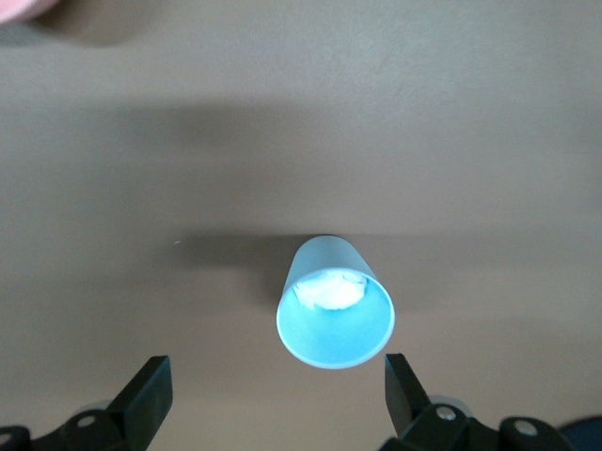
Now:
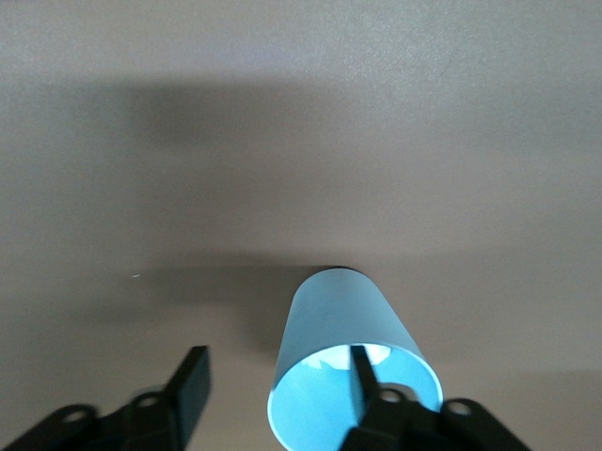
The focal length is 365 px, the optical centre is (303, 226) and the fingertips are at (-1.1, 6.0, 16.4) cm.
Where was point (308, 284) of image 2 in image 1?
[303, 246]
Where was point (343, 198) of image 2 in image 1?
[329, 184]
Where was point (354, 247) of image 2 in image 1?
[338, 220]
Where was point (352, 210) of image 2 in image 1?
[336, 192]
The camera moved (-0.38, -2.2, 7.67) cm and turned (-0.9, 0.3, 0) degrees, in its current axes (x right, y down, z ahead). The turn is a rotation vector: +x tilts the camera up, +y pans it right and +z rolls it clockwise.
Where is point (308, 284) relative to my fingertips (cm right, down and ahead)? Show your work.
Match in image 1: (303, 246)
Lens distortion: small
Corrected for the turn = (303, 246) rotated by (0.9, -0.3, 0) degrees = (301, 240)
Parallax in y = 240 - 284 = -44 px
Pixels from centre = 240 - 226 = 14 px
Depth = (focal length · move down - pixels from centre · move ahead) / parallax = (365 · (-2.2) - 14 · 7.67) / (-44) = (-803 - 107.38) / (-44) = -910.38 / (-44) = 20.7 cm
Right of the camera = (x - centre x) · depth / focal length = (308 - 303) · 20.7 / 365 = 0.3 cm
Down from the camera = (y - centre y) · depth / focal length = (284 - 226) · 20.7 / 365 = 3.3 cm
From the fingertips = (right, down, depth) - fingertips = (0.3, 3.3, 20.7) - (-1.1, 6.0, 16.4) = (1.4, -2.7, 4.3) cm
Would the fingertips close on that exact spot? no
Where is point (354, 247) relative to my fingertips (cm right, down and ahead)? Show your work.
Match in image 1: (338, 220)
Lens distortion: small
Corrected for the turn = (338, 220) rotated by (0.9, -0.3, 0) degrees = (336, 214)
Parallax in y = 214 - 247 = -33 px
Pixels from centre = 214 - 226 = -12 px
Depth = (focal length · move down - pixels from centre · move ahead) / parallax = (365 · (-2.2) - (-12) · 7.67) / (-33) = (-803 - (-92.04)) / (-33) = -710.96 / (-33) = 21.5 cm
Right of the camera = (x - centre x) · depth / focal length = (354 - 303) · 21.5 / 365 = 3.0 cm
Down from the camera = (y - centre y) · depth / focal length = (247 - 226) · 21.5 / 365 = 1.2 cm
From the fingertips = (right, down, depth) - fingertips = (3.0, 1.2, 21.5) - (-1.1, 6.0, 16.4) = (4.1, -4.8, 5.1) cm
Would the fingertips close on that exact spot? no
